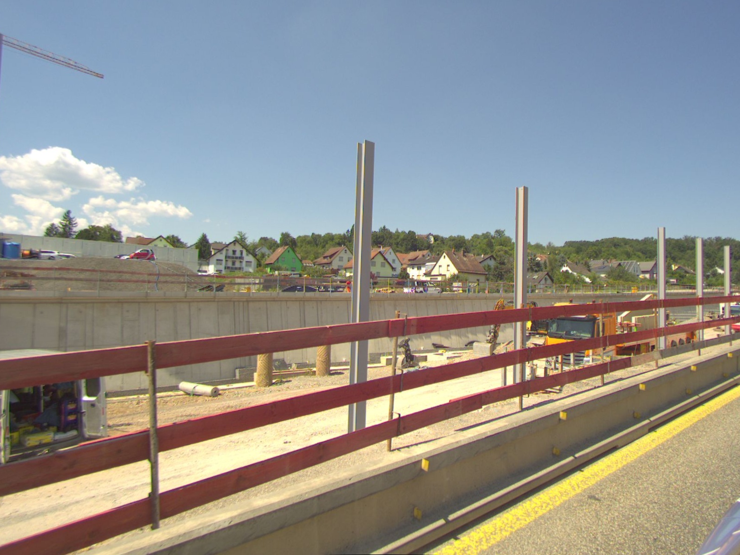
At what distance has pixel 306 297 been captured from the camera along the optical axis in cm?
3279

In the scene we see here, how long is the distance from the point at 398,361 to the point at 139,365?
53.7 ft

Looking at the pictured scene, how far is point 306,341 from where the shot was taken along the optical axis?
3203cm

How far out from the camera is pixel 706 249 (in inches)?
812

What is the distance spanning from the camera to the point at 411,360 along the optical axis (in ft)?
108

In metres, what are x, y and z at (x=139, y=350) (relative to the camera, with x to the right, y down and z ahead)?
(-12.29, 3.77, 24.98)

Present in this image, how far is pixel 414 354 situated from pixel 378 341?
3.50 meters

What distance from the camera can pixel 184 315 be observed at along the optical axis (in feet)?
88.6

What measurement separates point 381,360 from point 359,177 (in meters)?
27.5

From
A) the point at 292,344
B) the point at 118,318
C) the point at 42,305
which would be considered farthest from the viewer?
the point at 292,344

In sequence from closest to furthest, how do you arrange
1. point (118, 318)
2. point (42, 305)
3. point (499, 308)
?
point (499, 308) → point (42, 305) → point (118, 318)

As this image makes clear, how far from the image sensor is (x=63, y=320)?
23122 millimetres

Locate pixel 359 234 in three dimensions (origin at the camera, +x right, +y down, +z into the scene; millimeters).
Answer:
(-186, -722, 8034)

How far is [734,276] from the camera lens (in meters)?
23.8

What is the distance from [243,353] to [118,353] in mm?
7043

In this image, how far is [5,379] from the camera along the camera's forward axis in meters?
11.5

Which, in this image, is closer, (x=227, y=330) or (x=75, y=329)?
(x=75, y=329)

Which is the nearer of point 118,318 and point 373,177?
point 373,177

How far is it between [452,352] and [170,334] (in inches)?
827

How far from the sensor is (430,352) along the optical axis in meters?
36.4

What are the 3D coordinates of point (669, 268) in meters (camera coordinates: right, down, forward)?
(11.57, -0.33, 17.38)

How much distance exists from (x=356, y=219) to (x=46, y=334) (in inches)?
844

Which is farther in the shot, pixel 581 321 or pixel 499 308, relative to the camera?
pixel 581 321
